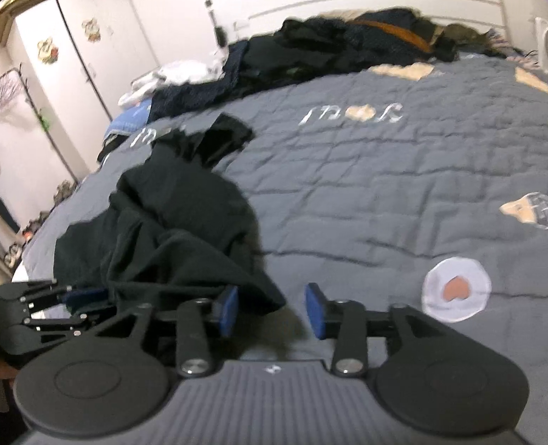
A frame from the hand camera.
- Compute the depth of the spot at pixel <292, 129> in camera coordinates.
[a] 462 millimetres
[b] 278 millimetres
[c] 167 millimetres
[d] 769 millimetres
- [a] 462 millimetres
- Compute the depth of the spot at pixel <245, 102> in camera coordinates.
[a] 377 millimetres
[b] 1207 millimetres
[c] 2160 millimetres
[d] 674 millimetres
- [d] 674 millimetres
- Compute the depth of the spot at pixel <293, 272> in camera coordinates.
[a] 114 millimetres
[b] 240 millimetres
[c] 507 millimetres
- [b] 240 millimetres
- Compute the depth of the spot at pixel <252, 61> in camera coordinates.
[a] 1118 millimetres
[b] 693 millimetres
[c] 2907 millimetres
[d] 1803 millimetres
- [b] 693 millimetres
